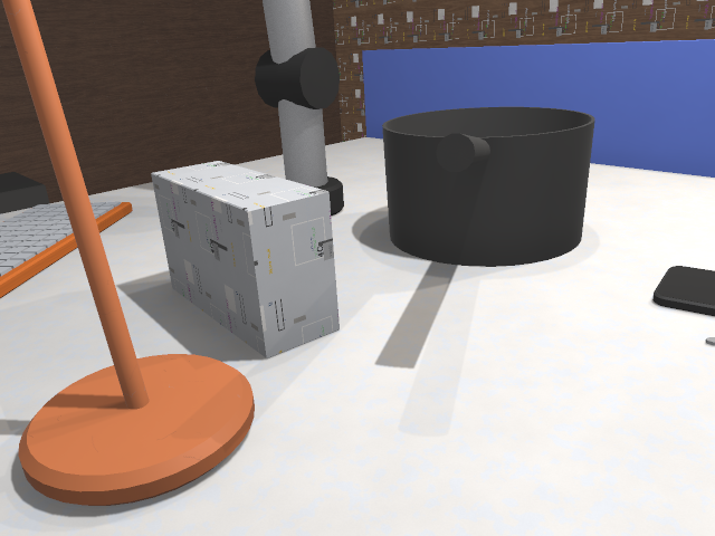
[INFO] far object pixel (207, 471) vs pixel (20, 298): pixel (20, 298)
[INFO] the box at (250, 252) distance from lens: 37.8 cm
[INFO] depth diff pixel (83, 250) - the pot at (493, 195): -20.2 cm
